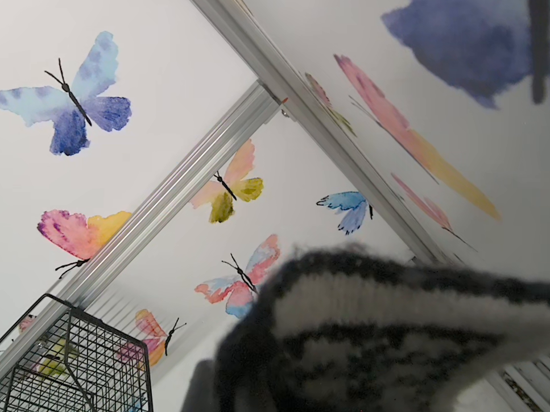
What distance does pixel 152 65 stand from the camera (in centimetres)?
38.7

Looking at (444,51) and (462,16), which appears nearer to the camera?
(462,16)

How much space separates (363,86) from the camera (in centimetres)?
23.4

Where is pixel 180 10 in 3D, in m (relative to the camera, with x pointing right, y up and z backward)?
(-0.098, 0.190, -0.369)

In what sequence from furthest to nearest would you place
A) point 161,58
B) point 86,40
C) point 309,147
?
point 309,147 → point 161,58 → point 86,40

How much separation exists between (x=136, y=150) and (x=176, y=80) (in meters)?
0.09

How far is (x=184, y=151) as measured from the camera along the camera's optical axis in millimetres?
453

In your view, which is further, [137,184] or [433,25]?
[137,184]

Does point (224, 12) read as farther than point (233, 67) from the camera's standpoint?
No

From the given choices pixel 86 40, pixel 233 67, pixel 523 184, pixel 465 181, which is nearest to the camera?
pixel 523 184

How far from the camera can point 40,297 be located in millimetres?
478

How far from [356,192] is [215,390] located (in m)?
0.52

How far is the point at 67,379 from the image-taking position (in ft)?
1.74

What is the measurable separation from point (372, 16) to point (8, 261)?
0.49 metres

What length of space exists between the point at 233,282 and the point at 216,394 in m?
0.51

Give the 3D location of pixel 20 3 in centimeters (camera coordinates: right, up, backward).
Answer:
(-24.1, 17.9, -31.3)

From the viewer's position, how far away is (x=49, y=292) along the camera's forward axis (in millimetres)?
480

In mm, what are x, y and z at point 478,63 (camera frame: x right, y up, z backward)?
(53, 36, -109)

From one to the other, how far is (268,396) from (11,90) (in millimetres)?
403

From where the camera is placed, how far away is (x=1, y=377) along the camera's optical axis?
476mm

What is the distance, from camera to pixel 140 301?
1.779 ft

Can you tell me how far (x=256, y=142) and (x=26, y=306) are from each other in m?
0.37

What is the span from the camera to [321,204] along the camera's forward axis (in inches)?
22.54
